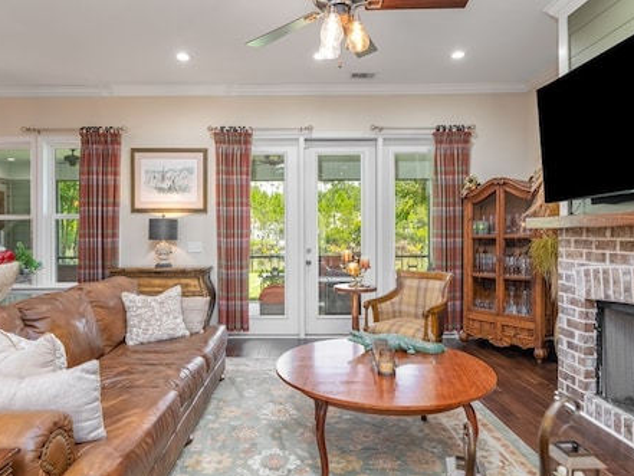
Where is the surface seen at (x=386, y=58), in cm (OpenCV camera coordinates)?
(63, -169, 378)

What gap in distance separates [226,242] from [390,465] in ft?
9.45

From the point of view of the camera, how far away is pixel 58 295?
2347mm

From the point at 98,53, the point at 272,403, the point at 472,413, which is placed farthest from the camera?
the point at 98,53

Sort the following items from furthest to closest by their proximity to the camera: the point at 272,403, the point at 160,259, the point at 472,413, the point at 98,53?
the point at 160,259 → the point at 98,53 → the point at 272,403 → the point at 472,413

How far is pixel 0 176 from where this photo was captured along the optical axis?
14.5 feet

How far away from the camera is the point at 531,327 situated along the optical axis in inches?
150

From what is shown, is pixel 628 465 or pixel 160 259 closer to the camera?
pixel 628 465

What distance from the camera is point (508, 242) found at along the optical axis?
4140 millimetres

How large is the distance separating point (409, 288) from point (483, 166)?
1.80m

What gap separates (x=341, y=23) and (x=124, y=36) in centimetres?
215

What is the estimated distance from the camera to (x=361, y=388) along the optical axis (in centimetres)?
192

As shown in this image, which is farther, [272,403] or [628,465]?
[272,403]

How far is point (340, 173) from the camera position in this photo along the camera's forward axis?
4.61 metres

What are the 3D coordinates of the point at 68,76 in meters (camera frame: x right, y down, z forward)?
(-2.62, -1.69, 4.01)

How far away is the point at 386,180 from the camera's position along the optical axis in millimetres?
4603

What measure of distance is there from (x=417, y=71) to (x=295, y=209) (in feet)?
6.29

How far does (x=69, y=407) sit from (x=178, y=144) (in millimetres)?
3564

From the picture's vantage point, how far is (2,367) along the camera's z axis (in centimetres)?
152

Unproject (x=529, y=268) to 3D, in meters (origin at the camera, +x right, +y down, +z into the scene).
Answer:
(1.99, 0.28, 3.89)

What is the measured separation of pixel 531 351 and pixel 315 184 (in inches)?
110

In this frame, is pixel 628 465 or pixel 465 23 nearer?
pixel 628 465

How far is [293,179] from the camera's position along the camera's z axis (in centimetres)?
454
